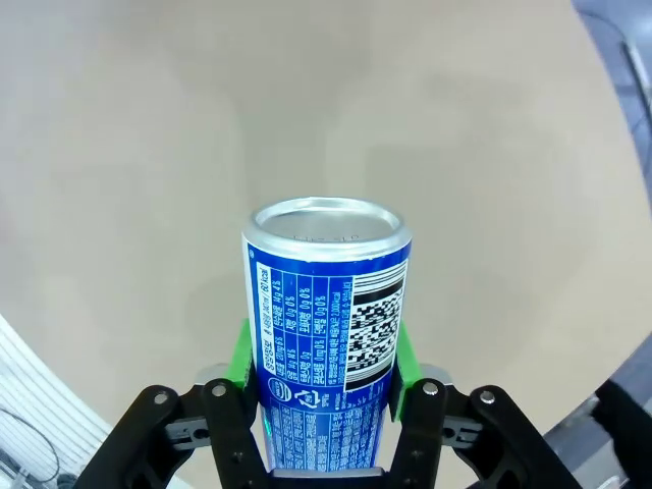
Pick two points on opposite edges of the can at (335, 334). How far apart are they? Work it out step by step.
Actual span ~ 4.4 cm
Edges: (252, 334), (397, 334)
Span in the image = 397 - 252 = 145 px
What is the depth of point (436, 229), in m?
0.276
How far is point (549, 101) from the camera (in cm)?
25.3
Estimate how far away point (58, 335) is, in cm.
26.7
